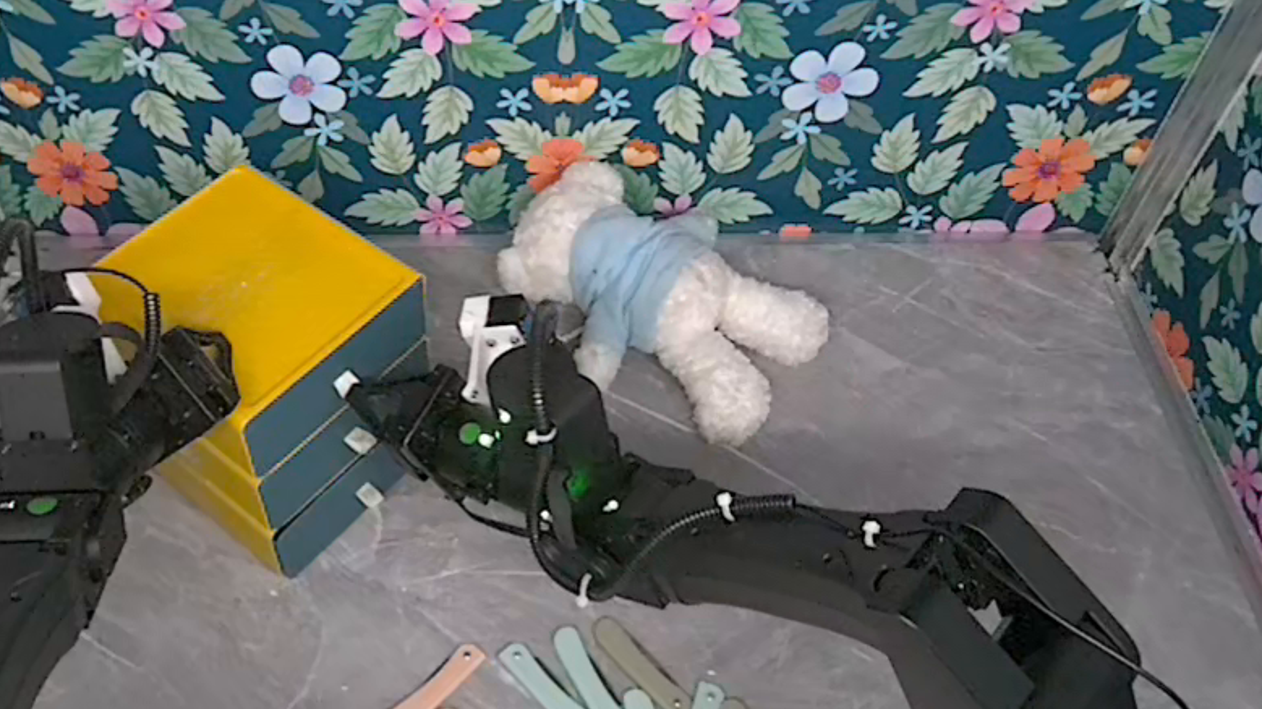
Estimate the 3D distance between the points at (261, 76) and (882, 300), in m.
0.641
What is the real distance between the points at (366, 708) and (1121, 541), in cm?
64.8
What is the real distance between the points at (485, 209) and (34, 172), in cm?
45.8
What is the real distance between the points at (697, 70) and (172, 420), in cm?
60.3
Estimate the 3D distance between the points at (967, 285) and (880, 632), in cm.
75.2
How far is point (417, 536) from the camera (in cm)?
101.1
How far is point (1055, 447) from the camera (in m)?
1.066
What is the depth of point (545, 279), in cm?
112.0
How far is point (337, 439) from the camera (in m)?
0.923
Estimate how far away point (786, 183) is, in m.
1.206
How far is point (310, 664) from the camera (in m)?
0.939
